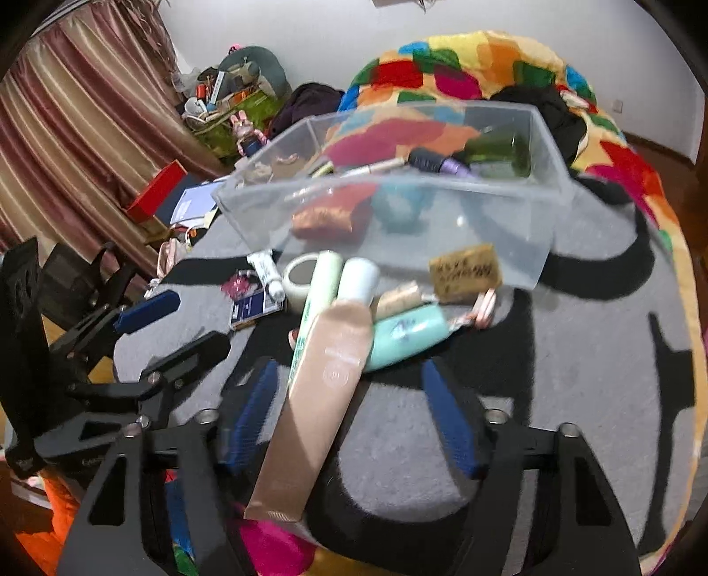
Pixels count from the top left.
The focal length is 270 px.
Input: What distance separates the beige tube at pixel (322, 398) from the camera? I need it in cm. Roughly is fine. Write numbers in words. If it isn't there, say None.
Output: Twelve centimetres
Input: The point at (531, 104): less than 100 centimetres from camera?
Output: Yes
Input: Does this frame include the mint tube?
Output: Yes
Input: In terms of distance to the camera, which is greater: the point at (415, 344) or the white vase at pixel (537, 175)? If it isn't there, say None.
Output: None
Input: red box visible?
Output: Yes
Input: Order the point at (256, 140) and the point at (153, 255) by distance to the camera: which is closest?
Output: The point at (256, 140)
